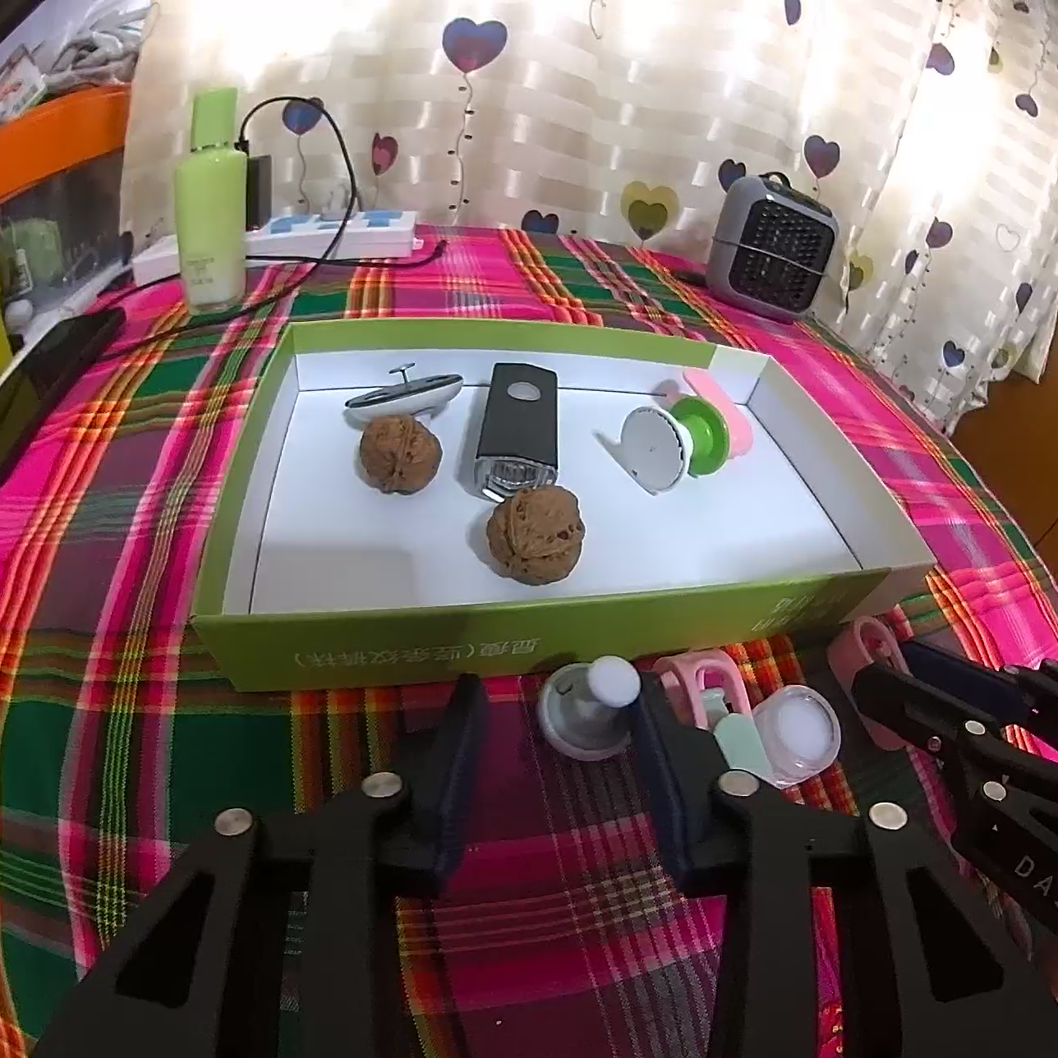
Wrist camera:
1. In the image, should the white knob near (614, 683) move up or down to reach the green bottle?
up
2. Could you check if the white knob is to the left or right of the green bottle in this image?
right
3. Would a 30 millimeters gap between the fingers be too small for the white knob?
nope
